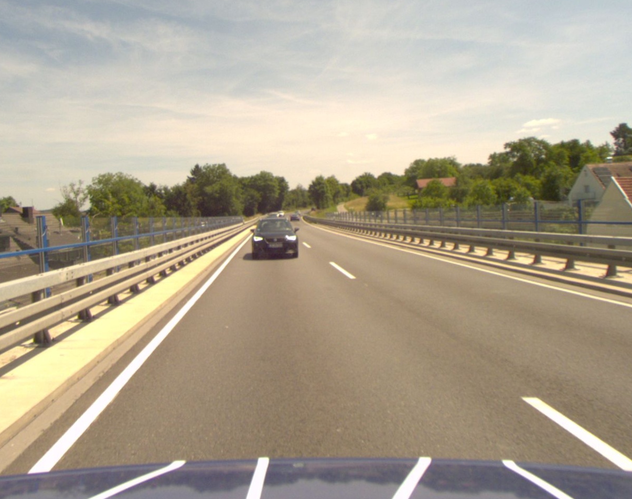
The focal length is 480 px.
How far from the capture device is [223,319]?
313 inches

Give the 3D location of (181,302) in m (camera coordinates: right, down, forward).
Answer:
(-2.78, 1.06, 9.50)

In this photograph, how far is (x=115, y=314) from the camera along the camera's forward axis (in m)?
7.80

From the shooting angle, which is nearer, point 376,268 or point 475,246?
point 376,268

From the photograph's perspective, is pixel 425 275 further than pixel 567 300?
Yes

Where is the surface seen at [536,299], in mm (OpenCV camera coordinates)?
(4069, 905, 9613)

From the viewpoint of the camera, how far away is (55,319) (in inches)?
210

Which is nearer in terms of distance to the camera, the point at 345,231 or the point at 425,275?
the point at 425,275

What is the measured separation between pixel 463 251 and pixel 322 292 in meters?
9.44

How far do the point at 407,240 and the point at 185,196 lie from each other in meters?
57.1

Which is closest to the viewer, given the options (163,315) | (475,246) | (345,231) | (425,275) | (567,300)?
(163,315)

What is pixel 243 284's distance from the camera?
1189 cm

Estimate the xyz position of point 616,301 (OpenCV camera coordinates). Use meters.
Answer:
(5.15, 0.87, 9.07)

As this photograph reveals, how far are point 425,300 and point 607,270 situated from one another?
11.8 feet

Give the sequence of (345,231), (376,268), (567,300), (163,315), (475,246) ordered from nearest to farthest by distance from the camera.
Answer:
(163,315), (567,300), (376,268), (475,246), (345,231)

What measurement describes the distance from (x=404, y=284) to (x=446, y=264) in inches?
180

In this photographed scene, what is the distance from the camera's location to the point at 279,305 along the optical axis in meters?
8.96

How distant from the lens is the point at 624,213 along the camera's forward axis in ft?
149

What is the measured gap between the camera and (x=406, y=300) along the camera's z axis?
31.4 ft

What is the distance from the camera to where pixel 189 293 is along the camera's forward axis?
1073 cm

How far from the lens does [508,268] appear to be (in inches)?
531

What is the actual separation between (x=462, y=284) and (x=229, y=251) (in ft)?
43.9

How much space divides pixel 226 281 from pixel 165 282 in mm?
1603
